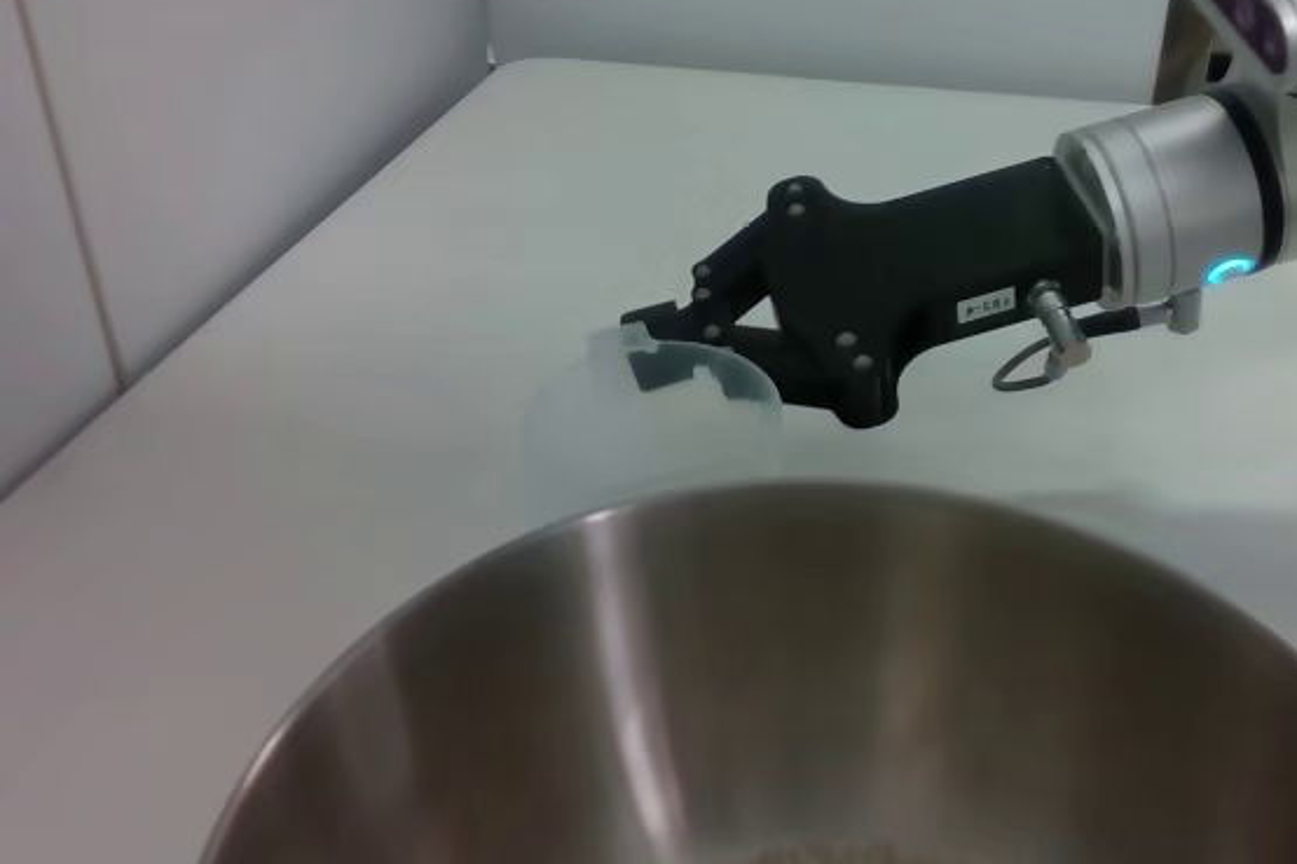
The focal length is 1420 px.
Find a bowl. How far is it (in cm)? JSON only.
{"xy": [668, 689], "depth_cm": 33.9}
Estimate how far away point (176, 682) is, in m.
0.415
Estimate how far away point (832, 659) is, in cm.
34.6
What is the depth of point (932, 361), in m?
0.555
